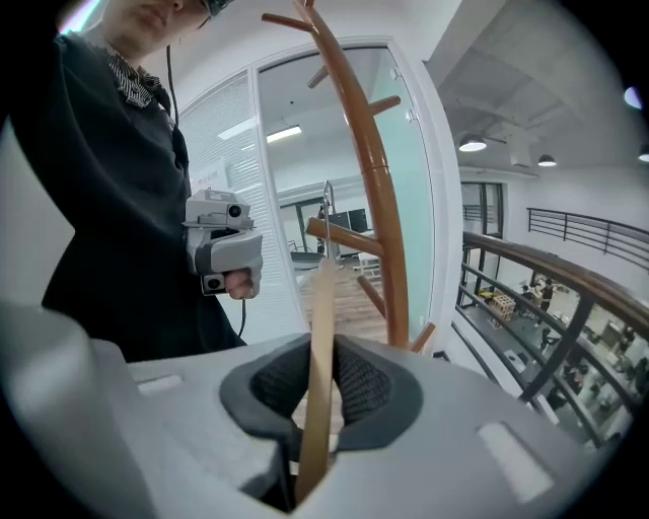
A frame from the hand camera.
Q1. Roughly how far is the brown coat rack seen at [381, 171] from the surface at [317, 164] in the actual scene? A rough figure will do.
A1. ~4.0 m

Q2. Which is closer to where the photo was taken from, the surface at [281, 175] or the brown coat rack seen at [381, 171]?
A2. the brown coat rack seen at [381, 171]

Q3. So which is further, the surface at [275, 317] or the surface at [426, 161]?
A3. the surface at [275, 317]

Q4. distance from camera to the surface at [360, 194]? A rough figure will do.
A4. ~3.6 m

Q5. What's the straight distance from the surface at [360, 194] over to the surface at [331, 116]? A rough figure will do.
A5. ~1.9 m

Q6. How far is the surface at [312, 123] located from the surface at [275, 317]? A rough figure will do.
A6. ~3.9 m

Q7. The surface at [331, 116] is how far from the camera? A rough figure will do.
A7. ~2.6 m

